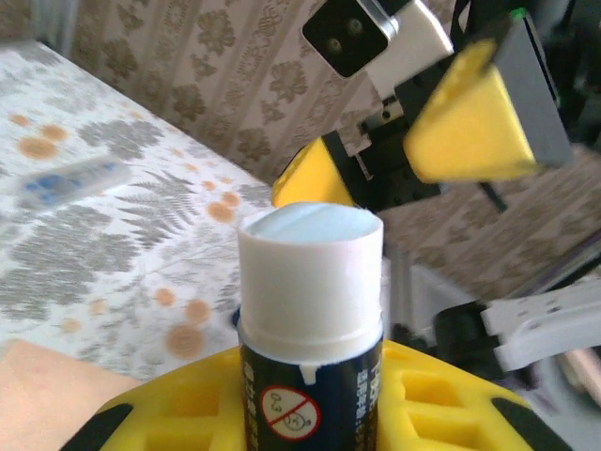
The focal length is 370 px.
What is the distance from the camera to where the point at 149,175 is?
518mm

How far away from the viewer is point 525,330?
0.363 m

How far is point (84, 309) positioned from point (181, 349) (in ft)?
0.327

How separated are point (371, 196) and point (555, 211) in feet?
1.831

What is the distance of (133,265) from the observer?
40.7cm

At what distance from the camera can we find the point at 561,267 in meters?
0.690

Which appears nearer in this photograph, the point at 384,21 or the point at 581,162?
the point at 384,21

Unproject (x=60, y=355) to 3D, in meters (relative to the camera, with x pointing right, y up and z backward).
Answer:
(-0.208, -0.110, -0.309)

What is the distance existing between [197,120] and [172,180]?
203 mm

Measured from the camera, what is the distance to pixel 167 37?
618 mm

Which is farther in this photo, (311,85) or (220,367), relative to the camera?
(311,85)

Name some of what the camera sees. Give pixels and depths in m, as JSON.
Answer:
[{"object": "glue stick", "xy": [310, 310], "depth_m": 0.049}]

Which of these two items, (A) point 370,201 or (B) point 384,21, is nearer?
(B) point 384,21

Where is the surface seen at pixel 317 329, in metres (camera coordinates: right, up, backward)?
(0.002, -0.014, -0.049)

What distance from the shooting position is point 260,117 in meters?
0.660

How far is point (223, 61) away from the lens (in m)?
0.621

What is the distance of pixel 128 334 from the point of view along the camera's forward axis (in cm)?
35.1

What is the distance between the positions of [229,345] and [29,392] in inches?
7.02
